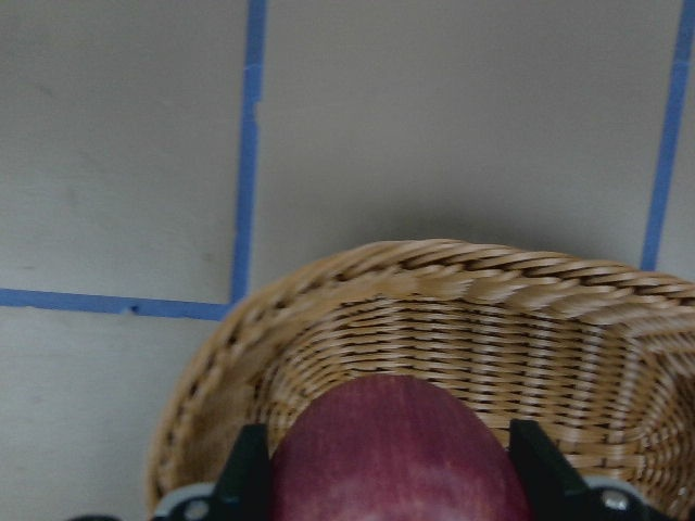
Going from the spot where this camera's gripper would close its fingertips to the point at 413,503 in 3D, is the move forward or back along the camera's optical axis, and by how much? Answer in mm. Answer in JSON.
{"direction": "back", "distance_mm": 38}

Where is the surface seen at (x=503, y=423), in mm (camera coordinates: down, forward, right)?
(89, 276, 84)

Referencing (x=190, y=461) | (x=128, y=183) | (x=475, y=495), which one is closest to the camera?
(x=475, y=495)

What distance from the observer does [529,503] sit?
0.348 feet

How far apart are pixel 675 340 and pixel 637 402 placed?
4.3 centimetres

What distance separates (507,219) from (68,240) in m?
0.239

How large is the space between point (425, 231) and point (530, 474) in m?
0.171

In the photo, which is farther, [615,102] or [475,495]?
[615,102]

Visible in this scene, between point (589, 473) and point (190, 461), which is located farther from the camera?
point (589, 473)

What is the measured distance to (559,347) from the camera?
0.269m

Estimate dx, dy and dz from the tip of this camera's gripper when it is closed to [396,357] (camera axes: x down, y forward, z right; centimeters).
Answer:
(-0.5, 11.3, 1.4)

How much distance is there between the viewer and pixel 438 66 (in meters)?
0.268

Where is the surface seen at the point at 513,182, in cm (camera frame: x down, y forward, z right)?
(-4.3, 27.8, 9.0)

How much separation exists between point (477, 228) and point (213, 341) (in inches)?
5.99

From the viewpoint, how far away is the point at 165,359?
0.282 m

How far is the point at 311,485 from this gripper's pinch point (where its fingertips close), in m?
0.039

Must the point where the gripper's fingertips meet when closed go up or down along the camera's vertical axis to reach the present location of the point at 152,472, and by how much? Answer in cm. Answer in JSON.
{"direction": "down", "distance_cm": 4.3}

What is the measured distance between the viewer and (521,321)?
10.43 inches

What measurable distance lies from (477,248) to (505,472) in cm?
10.2

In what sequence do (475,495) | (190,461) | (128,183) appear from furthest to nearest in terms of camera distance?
(128,183), (190,461), (475,495)

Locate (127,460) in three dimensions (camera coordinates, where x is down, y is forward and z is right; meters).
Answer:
(0.115, 0.290, -0.128)

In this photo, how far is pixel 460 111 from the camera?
0.272m

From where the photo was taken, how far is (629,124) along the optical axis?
0.910 ft

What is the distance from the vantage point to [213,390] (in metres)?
0.241

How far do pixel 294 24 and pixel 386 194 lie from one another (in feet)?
0.328

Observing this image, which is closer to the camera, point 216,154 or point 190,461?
point 190,461

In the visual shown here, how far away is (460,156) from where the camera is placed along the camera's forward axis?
275mm
